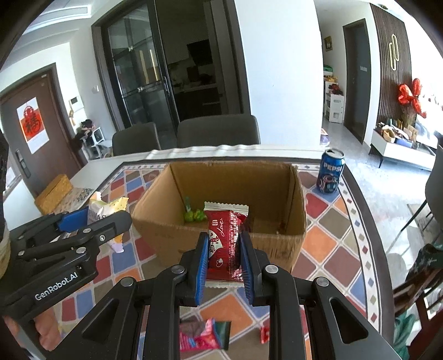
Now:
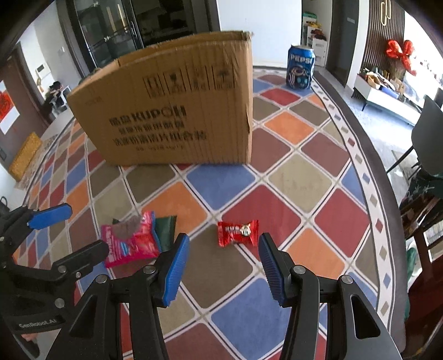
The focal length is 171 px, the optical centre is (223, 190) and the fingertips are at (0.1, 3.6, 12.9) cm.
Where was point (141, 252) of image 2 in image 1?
[206, 345]
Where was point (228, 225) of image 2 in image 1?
[268, 329]
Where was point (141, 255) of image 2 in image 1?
[206, 347]
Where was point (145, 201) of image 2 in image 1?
[203, 306]
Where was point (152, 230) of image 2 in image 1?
[214, 331]
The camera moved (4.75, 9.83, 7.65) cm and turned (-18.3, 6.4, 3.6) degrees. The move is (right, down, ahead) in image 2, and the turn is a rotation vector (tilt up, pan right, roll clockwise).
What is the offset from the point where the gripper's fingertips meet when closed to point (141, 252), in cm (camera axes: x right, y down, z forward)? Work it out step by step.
In image 1: (206, 345)
Lens distortion: too large to triangulate
Depth ≈ 14.8 cm
Right of the camera ≈ -8.2 cm
Down from the camera ≈ 6.1 cm
From the fingertips = (right, down, depth) − fingertips = (-8.2, 6.1, 14.8) − (0.1, 3.6, 12.9) = (-8.3, 2.5, 1.9) cm
Would the fingertips close on that exact spot? no
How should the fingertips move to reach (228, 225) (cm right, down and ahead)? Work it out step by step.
In image 1: (268, 329)
Lens distortion: too large to triangulate
Depth ≈ 16.7 cm
Right of the camera = (x − centre x) × depth / focal length = (228 − 223) × 16.7 / 171 = 0.5 cm
Down from the camera = (y − centre y) × depth / focal length = (225 − 190) × 16.7 / 171 = 3.4 cm
From the fingertips = (right, down, depth) − fingertips = (0.5, 3.4, 16.7) − (0.1, 3.6, 12.9) = (0.4, -0.2, 3.8) cm
Would the fingertips close on that exact spot? no
